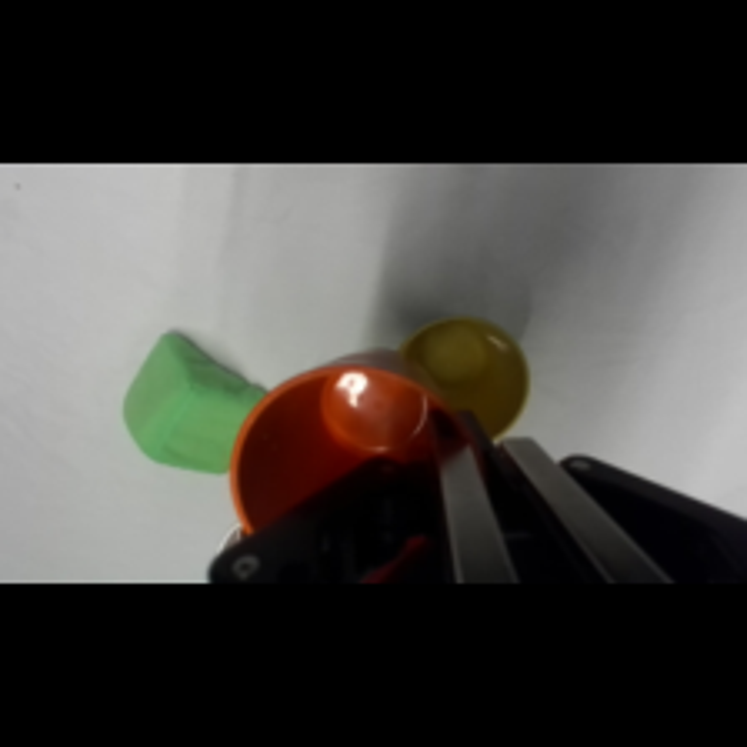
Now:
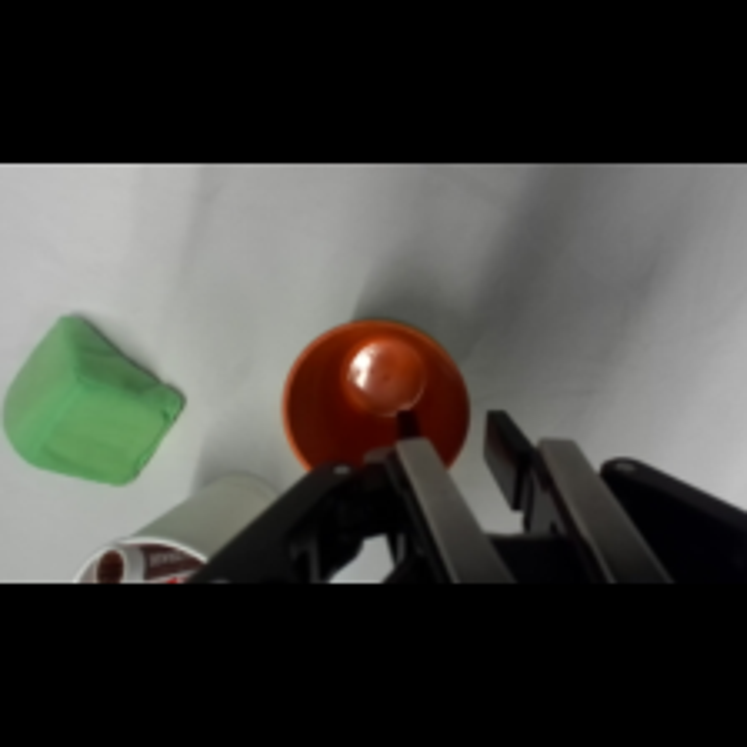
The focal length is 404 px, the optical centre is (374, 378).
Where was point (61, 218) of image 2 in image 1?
[154, 249]
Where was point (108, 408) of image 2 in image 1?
[214, 409]
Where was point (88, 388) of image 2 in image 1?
[199, 393]
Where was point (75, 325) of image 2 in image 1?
[175, 340]
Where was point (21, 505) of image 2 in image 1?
[139, 498]
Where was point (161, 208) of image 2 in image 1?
[239, 231]
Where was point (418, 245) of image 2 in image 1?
[469, 240]
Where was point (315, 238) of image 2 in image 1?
[375, 243]
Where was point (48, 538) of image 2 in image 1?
[163, 525]
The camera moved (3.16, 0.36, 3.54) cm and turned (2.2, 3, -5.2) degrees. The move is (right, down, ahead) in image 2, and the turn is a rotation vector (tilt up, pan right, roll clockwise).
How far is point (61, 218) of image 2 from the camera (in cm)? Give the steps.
Same point in image 1: (154, 249)
Lens distortion: small
Corrected for the turn = (154, 249) rotated by (-2.2, -3, 5.2) degrees = (141, 242)
Parallax in x = 141 - 61 = 80 px
Pixels from centre = 141 - 374 = -233 px
Depth = (focal length * move right - pixels from centre * move ahead) / parallax = (404 * 3.16 - (-233) * 3.54) / 80 = (1276.64 - (-824.82)) / 80 = 2101.46 / 80 = 26.3 cm
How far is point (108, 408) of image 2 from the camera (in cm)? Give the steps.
Same point in image 1: (214, 409)
Lens distortion: small
Corrected for the turn = (214, 409) rotated by (-2.2, -3, 5.2) degrees = (186, 410)
Parallax in x = 186 - 108 = 78 px
Pixels from centre = 186 - 374 = -188 px
Depth = (focal length * move right - pixels from centre * move ahead) / parallax = (404 * 3.16 - (-188) * 3.54) / 78 = (1276.64 - (-665.52)) / 78 = 1942.16 / 78 = 24.9 cm
